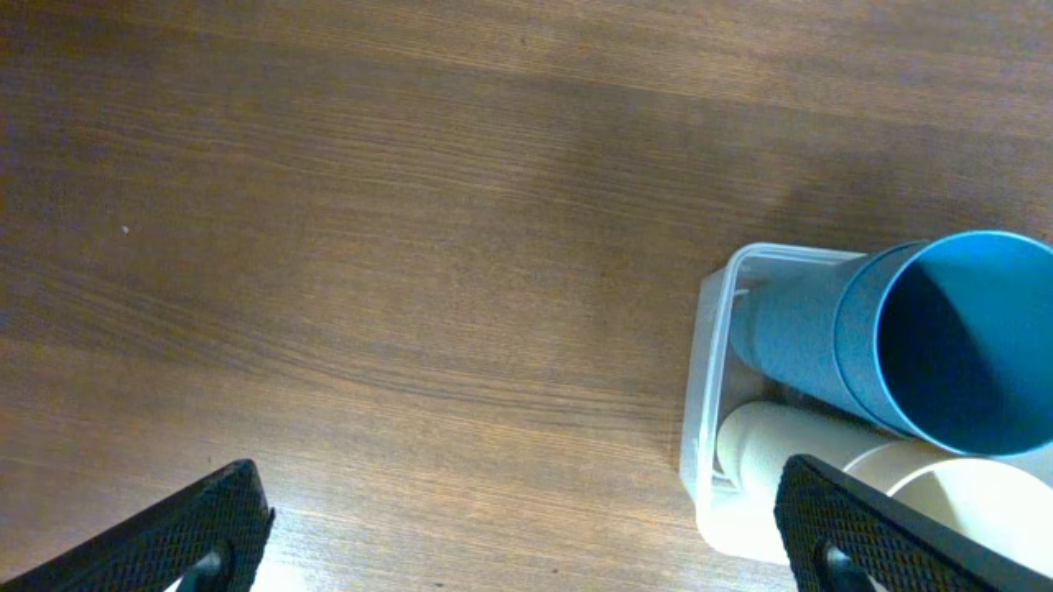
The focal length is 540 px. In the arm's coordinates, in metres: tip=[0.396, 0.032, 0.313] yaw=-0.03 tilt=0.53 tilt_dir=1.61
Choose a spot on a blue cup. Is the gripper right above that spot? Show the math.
Blue cup: pixel (905, 334)
Where the gripper would land: (544, 372)
Offset right in the image ≈ 0.205 m
Offset up in the image ≈ 0.030 m
Image right, in the arm's axes = (cos(yaw), sin(yaw)) = (cos(-0.03), sin(-0.03)) = (1.000, -0.030)
Image up, in the arm's axes = (-sin(yaw), cos(yaw)) = (0.030, 1.000)
Move = offset right · image right + offset up · image up = 0.205 · (1.000, -0.030) + 0.030 · (0.030, 1.000) = (0.206, 0.024) m
New position = tip + move = (0.396, 0.032) + (0.206, 0.024) = (0.602, 0.056) m
Distance to move = √(0.206² + 0.024²) = 0.207 m
Lined up (within 0.02 m)? 0.207 ≥ 0.02, so no
